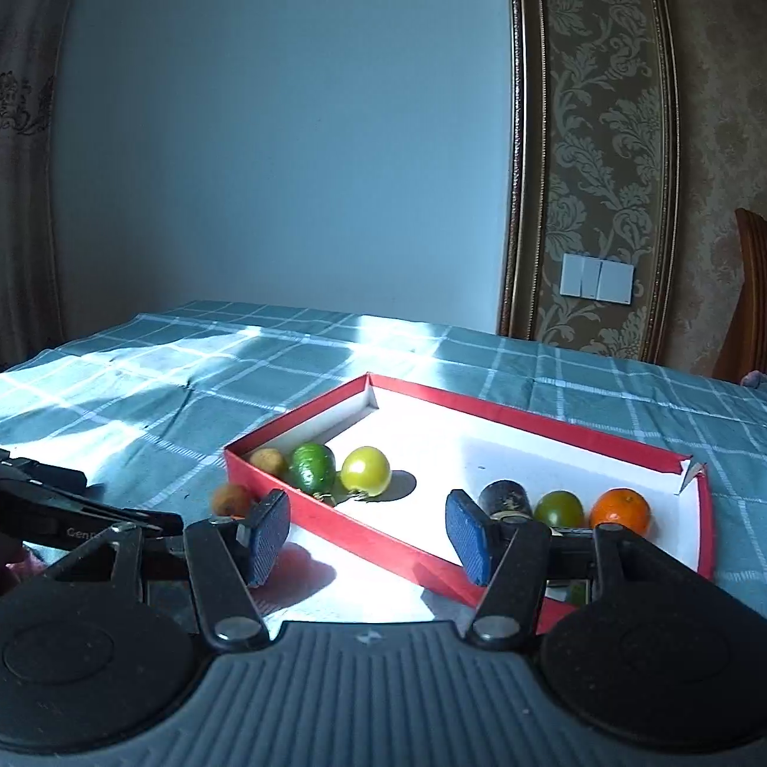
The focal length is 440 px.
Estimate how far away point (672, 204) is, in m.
0.744
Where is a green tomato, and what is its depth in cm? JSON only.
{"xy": [367, 472], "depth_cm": 28.9}
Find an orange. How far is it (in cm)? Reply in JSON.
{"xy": [623, 507], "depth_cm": 23.8}
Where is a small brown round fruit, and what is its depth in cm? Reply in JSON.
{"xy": [265, 459], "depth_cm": 29.7}
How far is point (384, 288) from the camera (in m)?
0.969
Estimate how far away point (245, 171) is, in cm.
90.9
